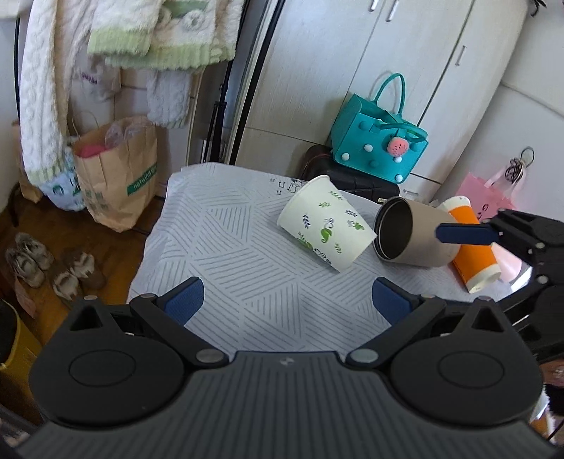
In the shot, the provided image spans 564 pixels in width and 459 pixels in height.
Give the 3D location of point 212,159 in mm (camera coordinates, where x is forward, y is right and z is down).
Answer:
(1184, -341, -272)

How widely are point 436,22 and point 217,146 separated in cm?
106.9

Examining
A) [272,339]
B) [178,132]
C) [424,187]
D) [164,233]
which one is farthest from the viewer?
[424,187]

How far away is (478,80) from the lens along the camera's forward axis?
0.782 m

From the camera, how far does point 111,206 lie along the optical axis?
0.720 metres

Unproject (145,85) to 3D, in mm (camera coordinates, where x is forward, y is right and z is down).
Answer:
(827, -544, -516)

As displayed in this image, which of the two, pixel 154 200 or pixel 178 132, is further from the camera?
pixel 154 200

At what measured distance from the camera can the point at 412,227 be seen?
9.65 inches

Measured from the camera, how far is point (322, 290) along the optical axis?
0.233m

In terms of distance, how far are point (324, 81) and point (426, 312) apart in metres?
0.873

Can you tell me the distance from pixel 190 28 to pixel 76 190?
0.697 meters

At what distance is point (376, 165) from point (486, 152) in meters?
0.636

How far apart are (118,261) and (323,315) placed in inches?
37.48

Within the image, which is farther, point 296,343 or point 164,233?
point 164,233

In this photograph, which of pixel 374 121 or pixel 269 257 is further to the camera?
pixel 374 121

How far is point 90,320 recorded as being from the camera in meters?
0.071

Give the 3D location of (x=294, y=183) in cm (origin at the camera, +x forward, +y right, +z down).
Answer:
(34.4, 1.3, -4.5)

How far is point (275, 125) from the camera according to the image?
891 millimetres

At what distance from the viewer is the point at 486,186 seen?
827 mm

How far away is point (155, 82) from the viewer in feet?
2.222

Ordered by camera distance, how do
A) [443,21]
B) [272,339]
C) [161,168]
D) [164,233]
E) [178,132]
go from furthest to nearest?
[161,168] > [178,132] > [443,21] > [164,233] > [272,339]

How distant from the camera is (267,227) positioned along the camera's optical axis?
0.270 meters

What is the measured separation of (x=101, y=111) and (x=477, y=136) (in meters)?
1.701
